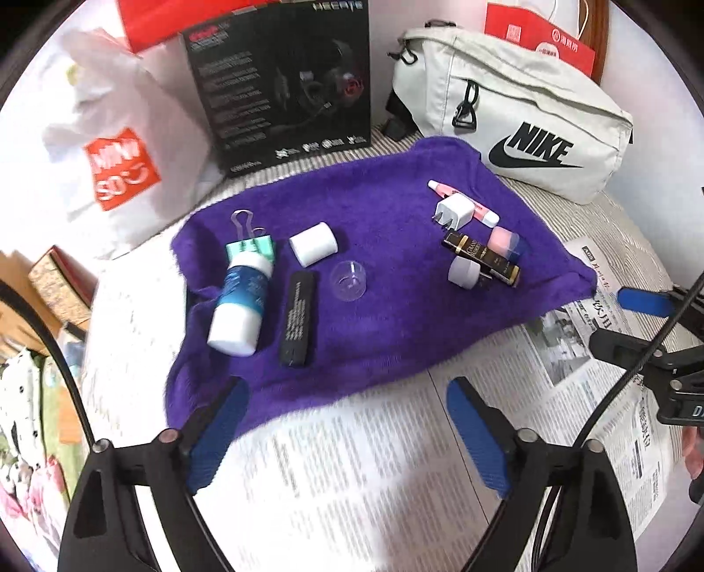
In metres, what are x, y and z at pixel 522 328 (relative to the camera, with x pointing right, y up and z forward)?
(0.149, -0.019, 0.195)

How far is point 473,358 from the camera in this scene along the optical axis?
7.38 inches

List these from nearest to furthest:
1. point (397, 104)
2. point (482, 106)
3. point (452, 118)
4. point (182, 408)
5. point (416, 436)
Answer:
1. point (182, 408)
2. point (416, 436)
3. point (482, 106)
4. point (452, 118)
5. point (397, 104)

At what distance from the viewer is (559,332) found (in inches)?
7.44

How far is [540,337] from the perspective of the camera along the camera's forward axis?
0.190 m

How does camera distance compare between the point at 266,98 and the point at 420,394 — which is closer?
the point at 420,394

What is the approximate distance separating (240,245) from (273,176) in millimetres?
153

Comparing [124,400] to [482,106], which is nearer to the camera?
[124,400]

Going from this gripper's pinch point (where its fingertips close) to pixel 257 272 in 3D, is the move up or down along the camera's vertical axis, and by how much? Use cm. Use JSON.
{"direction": "up", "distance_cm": 6.0}

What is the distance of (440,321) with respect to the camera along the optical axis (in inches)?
7.88

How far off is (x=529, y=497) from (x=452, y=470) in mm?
127

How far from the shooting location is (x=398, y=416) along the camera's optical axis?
0.173m

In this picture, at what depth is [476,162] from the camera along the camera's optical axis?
25.6cm

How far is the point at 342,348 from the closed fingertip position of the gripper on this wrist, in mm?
64

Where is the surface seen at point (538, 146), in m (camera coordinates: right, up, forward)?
(0.240, 0.200, 0.232)

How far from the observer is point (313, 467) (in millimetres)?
158

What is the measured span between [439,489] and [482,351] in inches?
4.27

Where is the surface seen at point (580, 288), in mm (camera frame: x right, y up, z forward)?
(219, 16, 184)

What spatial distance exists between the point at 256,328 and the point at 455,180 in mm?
269

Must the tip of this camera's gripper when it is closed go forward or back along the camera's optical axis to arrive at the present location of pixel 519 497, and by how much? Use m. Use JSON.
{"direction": "back", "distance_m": 0.087}

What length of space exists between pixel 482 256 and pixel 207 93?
1.135ft

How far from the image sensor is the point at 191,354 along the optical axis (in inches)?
6.39

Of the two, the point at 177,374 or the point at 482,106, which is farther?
the point at 482,106

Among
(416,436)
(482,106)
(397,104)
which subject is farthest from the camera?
(397,104)

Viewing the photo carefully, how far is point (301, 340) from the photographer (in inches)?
7.40

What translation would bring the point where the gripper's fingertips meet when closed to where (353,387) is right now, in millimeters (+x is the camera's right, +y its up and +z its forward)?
(4, -18, 39)

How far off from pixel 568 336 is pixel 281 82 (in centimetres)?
40.4
